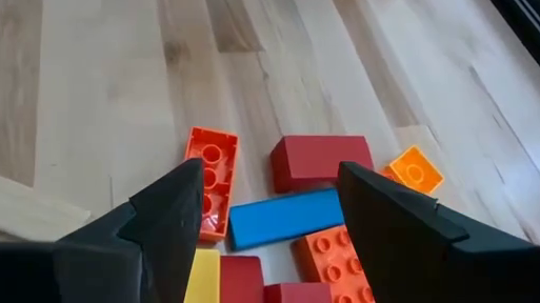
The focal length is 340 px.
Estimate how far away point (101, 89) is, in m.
0.239
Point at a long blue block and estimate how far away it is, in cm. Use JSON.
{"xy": [272, 220], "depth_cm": 20.7}
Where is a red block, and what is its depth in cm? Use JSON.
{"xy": [241, 277], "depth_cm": 18.9}
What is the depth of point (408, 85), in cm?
31.2
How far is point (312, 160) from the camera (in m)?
0.217
